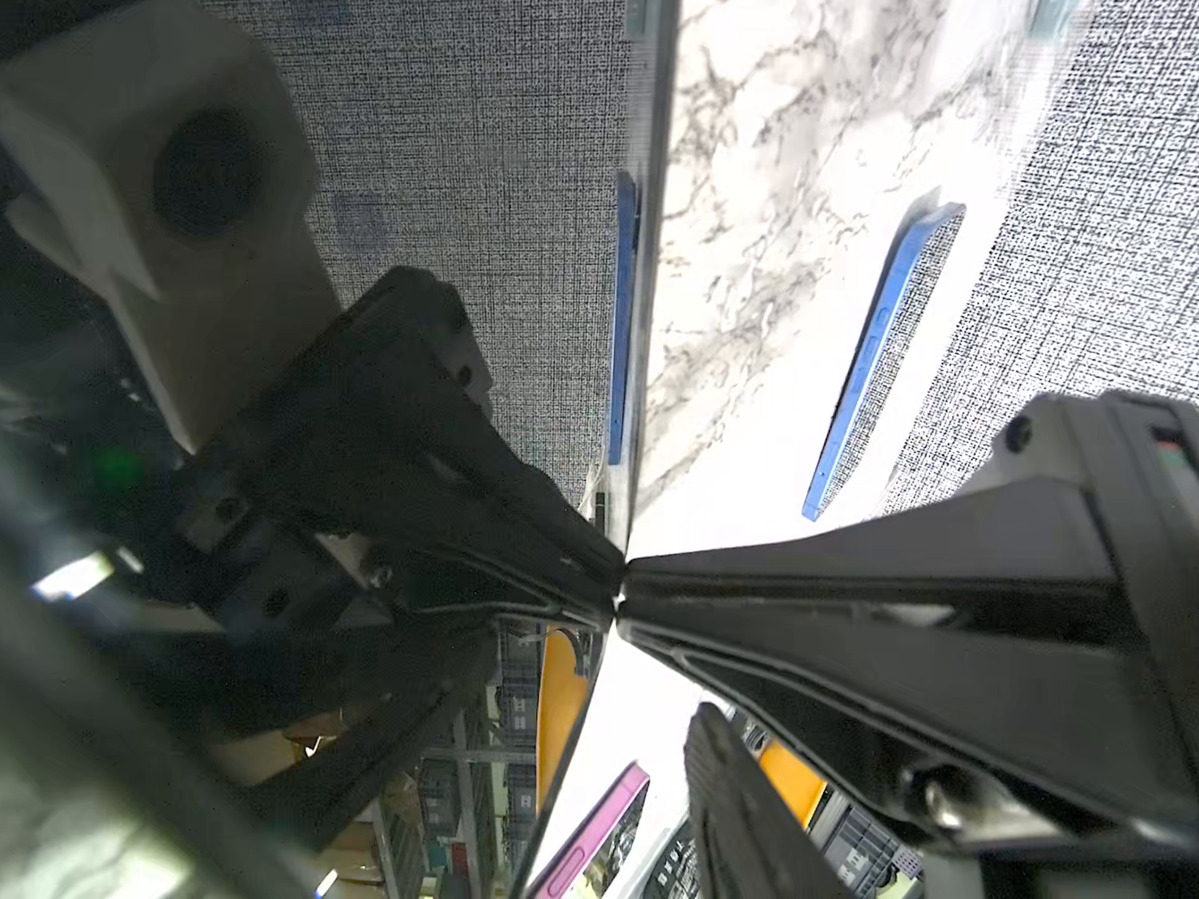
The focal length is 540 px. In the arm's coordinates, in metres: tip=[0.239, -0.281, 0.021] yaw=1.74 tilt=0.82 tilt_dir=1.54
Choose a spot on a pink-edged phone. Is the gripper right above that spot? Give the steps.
Pink-edged phone: pixel (569, 863)
Spot straight below the gripper: (550, 740)
Offset right in the picture ≈ -0.016 m (measured parallel to the ground, though from here the point appears right of the landing spot)
Offset up in the picture ≈ 0.024 m (measured parallel to the ground, though from here the point appears below the landing spot)
Picture right, in the arm's axes = (cos(yaw), sin(yaw)) = (cos(1.74), sin(1.74)) = (-0.168, 0.986)
Picture up, in the arm's axes = (-sin(yaw), cos(yaw)) = (-0.986, -0.168)
Move = offset right * picture right + offset up * picture up = -0.016 * (-0.168, 0.986) + 0.024 * (-0.986, -0.168) = (-0.021, -0.020) m
Target = tip + move = (0.239, -0.281) + (-0.021, -0.020) = (0.218, -0.301) m
Length of the move = sqrt((-0.021)^2 + (-0.020)^2) = 0.029 m
Lined up (within 0.02 m)? 0.029 >= 0.02, so no
